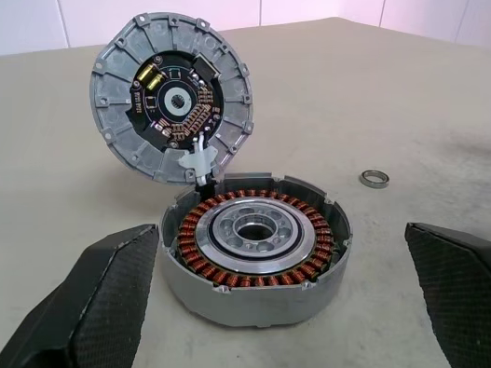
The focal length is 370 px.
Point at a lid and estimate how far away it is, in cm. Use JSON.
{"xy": [171, 91], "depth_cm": 15.8}
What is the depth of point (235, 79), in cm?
16.7
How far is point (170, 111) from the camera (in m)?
0.160
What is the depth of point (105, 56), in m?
0.142
